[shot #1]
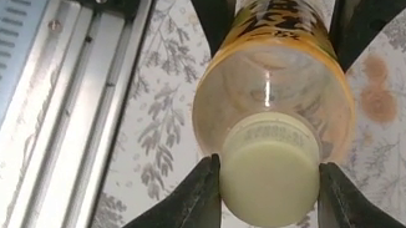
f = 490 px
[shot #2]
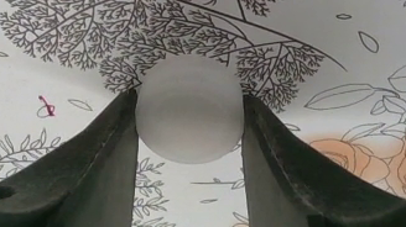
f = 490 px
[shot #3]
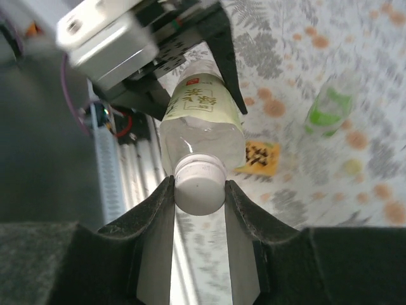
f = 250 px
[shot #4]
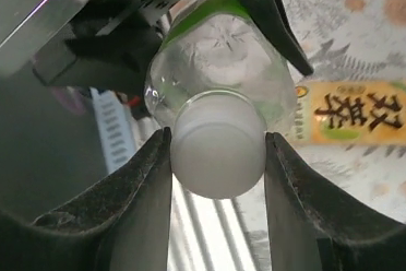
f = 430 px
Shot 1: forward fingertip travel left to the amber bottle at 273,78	34 mm
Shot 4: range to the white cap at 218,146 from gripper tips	13 mm
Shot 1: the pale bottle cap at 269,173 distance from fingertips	8 mm
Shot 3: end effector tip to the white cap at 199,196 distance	39 mm
